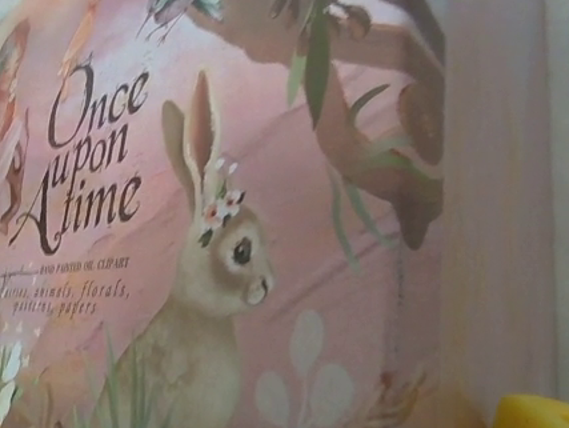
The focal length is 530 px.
So how far away from us is the spot at 376,243 in this picture? [mm] Format: JSON -> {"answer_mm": 80}
Which is farther from the spot the photo was taken from, the tin at 215,175 or the spot at 377,322? Format: JSON -> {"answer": "tin at 215,175"}
please estimate depth for the spot at 535,158
[mm] Format: JSON -> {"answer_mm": 134}
How far is the spot at 253,86 from me, looking through this camera? [mm] Format: JSON -> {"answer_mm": 105}
